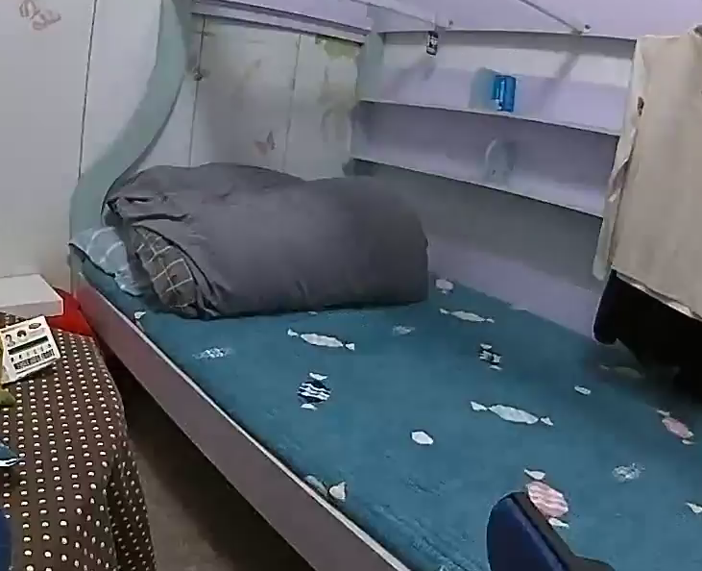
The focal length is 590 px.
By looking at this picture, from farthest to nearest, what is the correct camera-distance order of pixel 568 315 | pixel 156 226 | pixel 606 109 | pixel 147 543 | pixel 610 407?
pixel 568 315
pixel 606 109
pixel 156 226
pixel 610 407
pixel 147 543

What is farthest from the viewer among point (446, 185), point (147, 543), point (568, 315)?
point (446, 185)

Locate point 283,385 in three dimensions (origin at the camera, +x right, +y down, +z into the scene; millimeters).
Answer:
(-132, 199, 1166)

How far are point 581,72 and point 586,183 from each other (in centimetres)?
36.4

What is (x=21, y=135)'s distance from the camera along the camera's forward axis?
1.60m

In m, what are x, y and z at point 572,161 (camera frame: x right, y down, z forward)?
(0.706, -0.391, 1.754)

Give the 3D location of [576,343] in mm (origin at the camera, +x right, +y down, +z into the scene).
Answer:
(680, 160, 1680)

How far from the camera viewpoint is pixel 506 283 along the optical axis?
2.01 m

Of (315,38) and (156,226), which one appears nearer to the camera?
(156,226)

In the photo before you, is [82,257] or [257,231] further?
[82,257]

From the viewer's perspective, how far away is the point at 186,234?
146.1cm

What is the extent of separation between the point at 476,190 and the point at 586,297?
555mm

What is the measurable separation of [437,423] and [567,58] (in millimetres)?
1317

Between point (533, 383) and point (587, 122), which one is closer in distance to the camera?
point (533, 383)

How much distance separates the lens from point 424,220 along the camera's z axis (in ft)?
7.45

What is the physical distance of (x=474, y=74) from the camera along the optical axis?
1.93m

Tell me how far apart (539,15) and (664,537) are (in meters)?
1.62

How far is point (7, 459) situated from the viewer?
1.067ft

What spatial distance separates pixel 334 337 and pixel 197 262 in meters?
0.39

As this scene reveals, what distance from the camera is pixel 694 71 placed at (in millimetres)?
1047

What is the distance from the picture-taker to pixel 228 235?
149.2 cm

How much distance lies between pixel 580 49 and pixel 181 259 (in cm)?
140.1

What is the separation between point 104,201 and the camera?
5.964 feet
